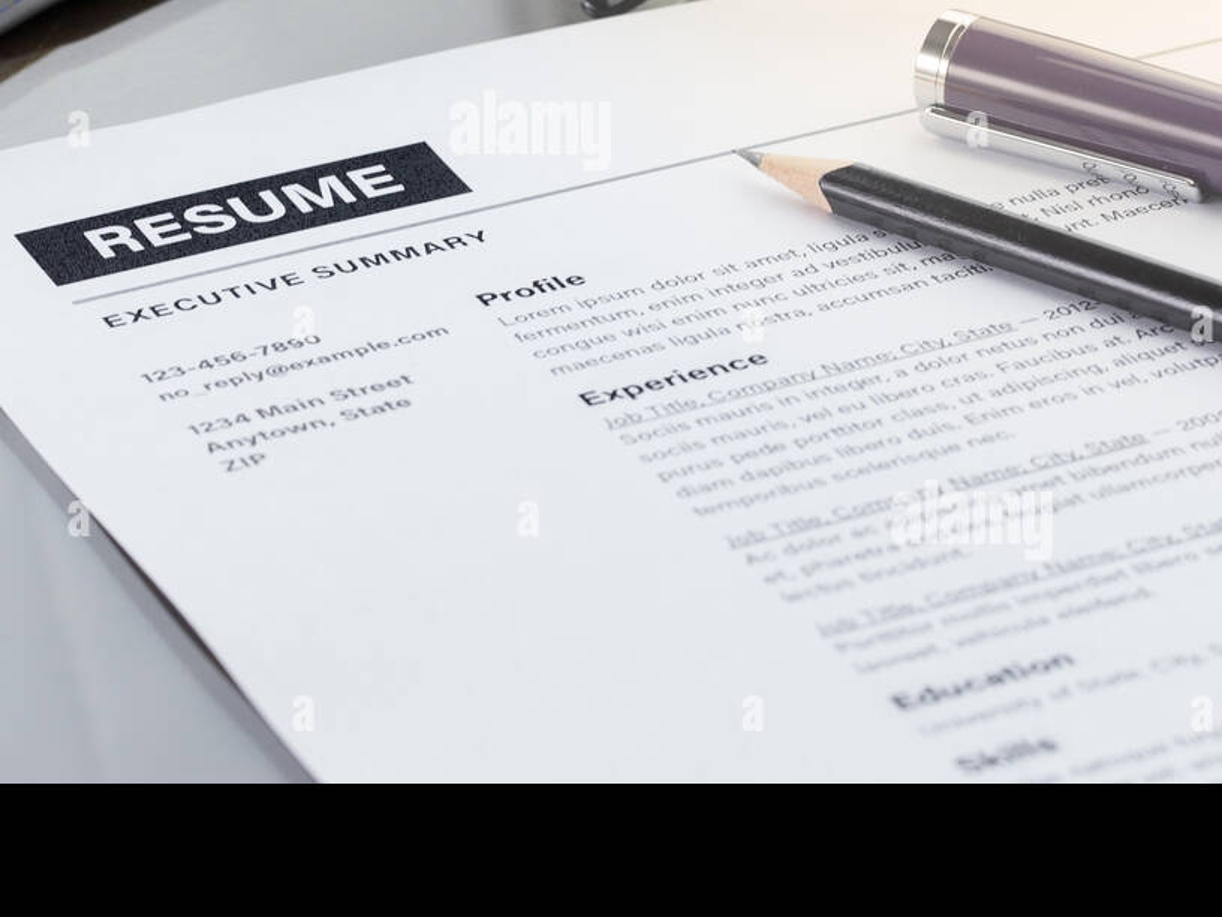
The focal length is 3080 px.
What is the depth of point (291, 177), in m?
0.386
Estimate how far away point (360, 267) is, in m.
0.368
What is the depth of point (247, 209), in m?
0.380
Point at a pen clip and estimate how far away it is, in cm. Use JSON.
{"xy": [1053, 152], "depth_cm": 38.2}
